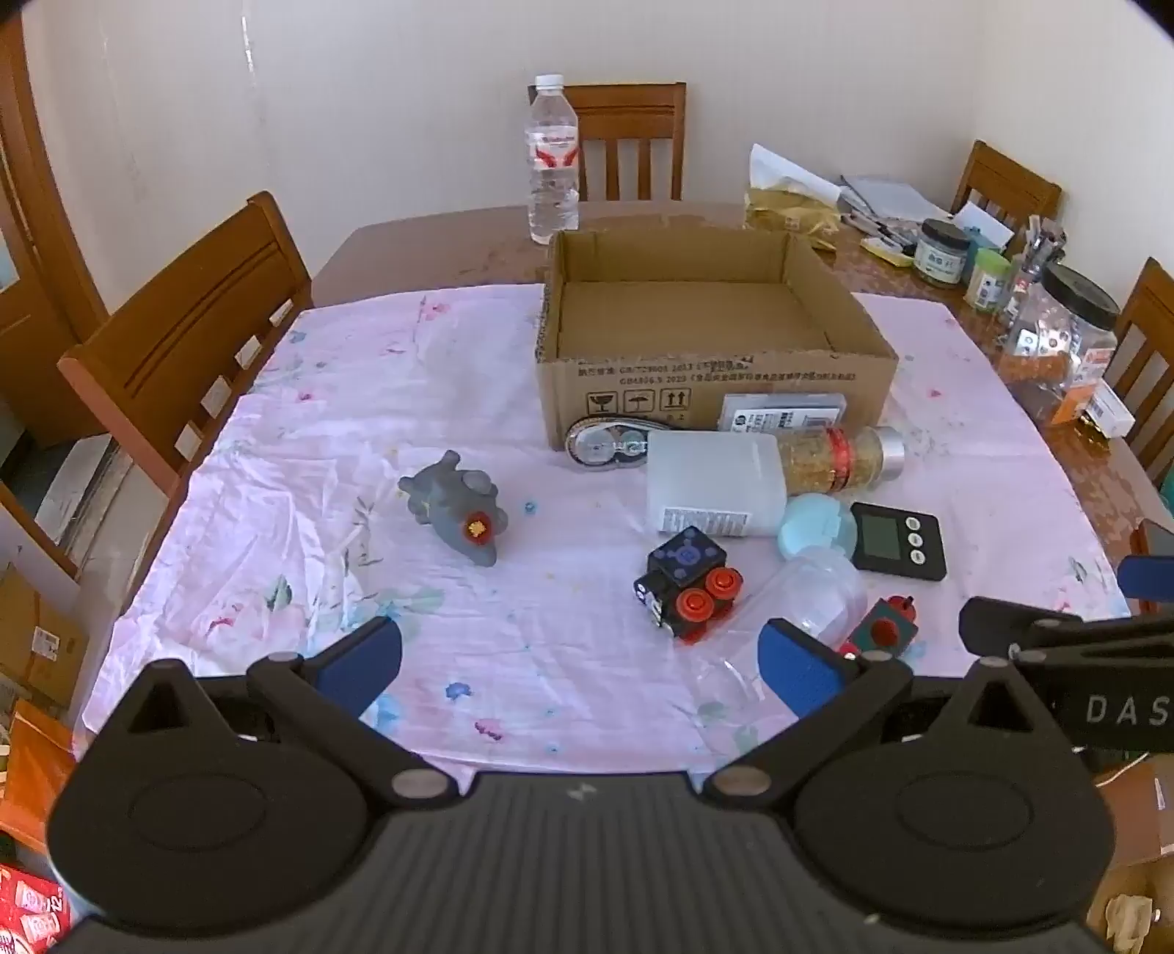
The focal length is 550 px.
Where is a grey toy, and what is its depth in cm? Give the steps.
Pixel: (458, 501)
Opposite edges: (437, 533), (484, 472)
Span in the image = sqrt((484 - 437)**2 + (533 - 472)**2) = 77 px
True span ~ 4.4 cm
Distance from the camera = focal length * true span / span in the image = 550 * 4.4 / 77 = 31.4 cm
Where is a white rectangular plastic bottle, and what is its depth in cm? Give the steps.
Pixel: (719, 481)
Opposite edges: (648, 483), (784, 483)
Span in the image = 784 - 648 = 136 px
True span ~ 8.1 cm
Distance from the camera = focal length * true span / span in the image = 550 * 8.1 / 136 = 32.8 cm
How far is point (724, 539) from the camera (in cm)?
32.9
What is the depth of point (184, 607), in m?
0.298
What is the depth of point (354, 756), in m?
0.063
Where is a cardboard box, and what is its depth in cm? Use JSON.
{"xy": [658, 323], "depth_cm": 47.5}
